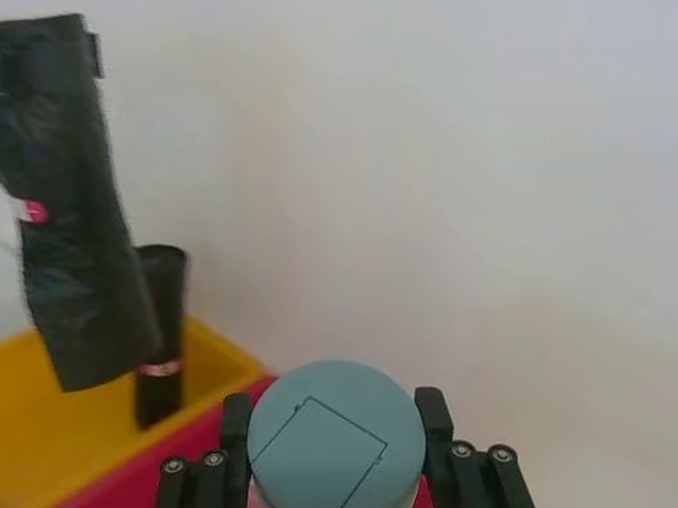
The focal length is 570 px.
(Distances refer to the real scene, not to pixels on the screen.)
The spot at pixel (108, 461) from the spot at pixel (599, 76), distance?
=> 36.0 cm
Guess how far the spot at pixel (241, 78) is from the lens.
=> 41.6 cm
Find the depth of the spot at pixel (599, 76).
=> 27.9 cm
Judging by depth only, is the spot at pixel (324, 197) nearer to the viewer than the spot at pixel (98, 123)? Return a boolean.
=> False
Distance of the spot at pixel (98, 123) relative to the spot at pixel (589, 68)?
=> 22.7 cm
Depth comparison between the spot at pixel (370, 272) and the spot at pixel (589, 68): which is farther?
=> The spot at pixel (370, 272)
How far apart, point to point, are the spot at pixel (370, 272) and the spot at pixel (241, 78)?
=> 17.0 cm
